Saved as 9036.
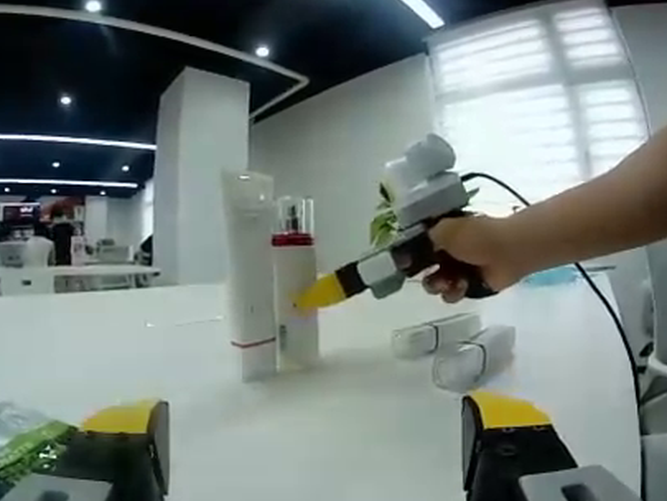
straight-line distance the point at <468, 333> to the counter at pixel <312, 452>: 0.9 feet
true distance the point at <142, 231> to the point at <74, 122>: 6.8 feet
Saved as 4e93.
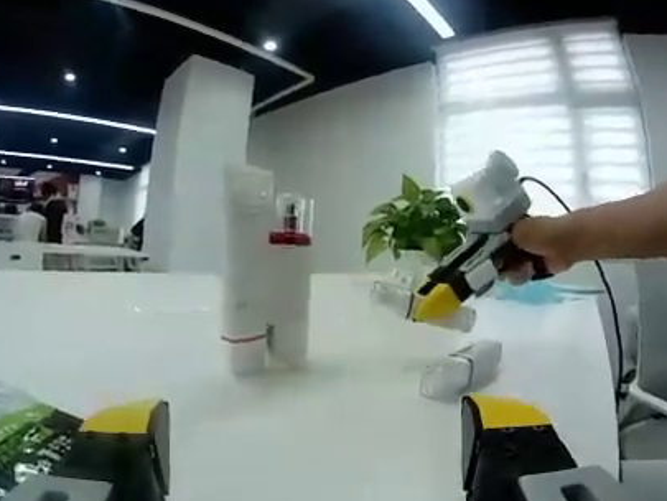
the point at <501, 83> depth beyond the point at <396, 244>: 3.7 feet
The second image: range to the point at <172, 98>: 9.6 feet
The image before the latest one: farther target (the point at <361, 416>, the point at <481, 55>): The point at <481, 55>
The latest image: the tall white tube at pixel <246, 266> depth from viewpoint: 1.0 feet
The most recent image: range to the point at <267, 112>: 13.2 feet
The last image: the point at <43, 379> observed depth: 0.6 feet
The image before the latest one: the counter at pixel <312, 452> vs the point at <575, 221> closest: The counter at pixel <312, 452>
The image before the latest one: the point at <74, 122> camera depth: 11.3 feet
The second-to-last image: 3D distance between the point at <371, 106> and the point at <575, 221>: 10.1 feet
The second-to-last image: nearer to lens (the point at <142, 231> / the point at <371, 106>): The point at <371, 106>
